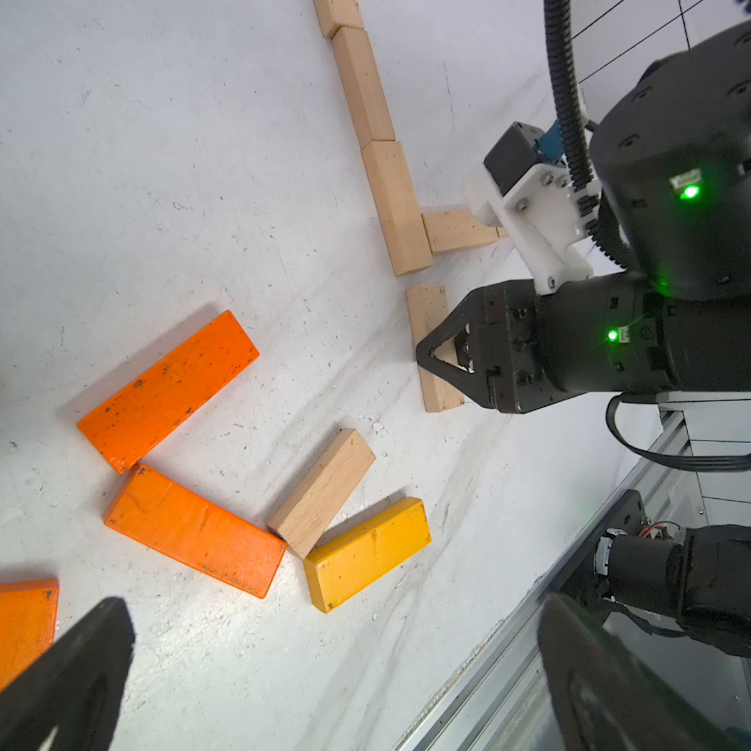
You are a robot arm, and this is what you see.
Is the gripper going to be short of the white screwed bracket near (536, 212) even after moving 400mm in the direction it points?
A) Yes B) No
B)
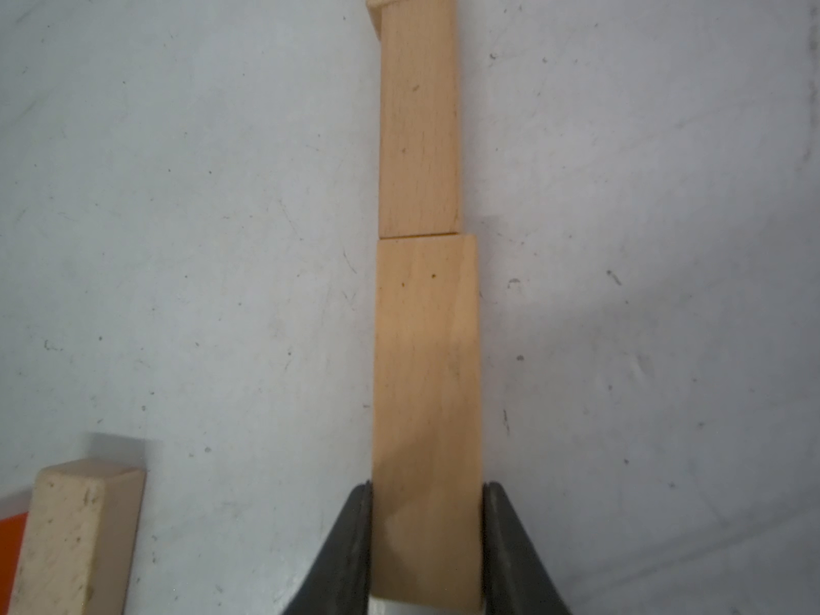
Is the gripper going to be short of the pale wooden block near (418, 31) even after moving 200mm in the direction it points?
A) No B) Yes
A)
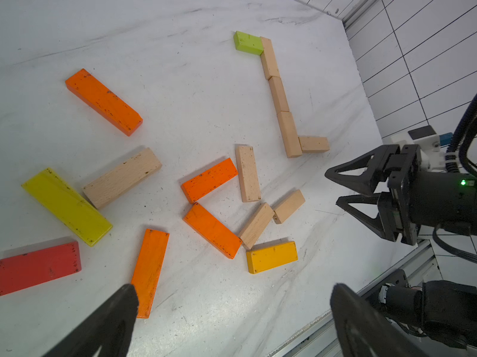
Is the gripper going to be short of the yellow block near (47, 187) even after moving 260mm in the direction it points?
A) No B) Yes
A)
